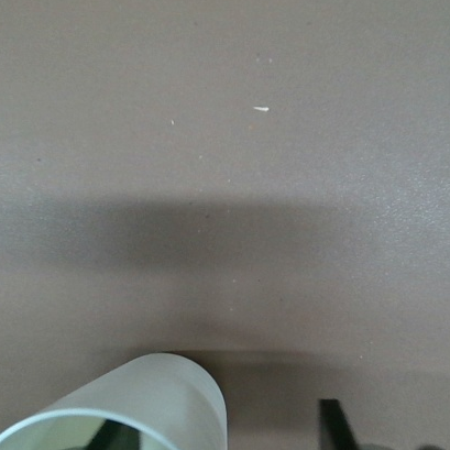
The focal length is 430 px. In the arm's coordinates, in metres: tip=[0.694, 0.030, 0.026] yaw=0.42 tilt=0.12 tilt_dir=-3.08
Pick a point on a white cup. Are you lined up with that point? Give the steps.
White cup: pixel (161, 395)
Where the gripper would land: (225, 415)
Error right in the picture: about -0.016 m
Error up in the picture: about 0.017 m
Picture right, in the arm's axes = (cos(yaw), sin(yaw)) = (cos(0.42), sin(0.42)) = (0.913, 0.408)
Picture up, in the arm's axes = (-sin(yaw), cos(yaw)) = (-0.408, 0.913)
Move = error right * picture right + error up * picture up = -0.016 * (0.913, 0.408) + 0.017 * (-0.408, 0.913) = (-0.022, 0.009) m
Target = tip + move = (0.694, 0.030) + (-0.022, 0.009) = (0.672, 0.039) m
Length of the move = sqrt((-0.022)^2 + 0.009^2) = 0.024 m
Lined up (within 0.02 m)? 0.024 >= 0.02, so no
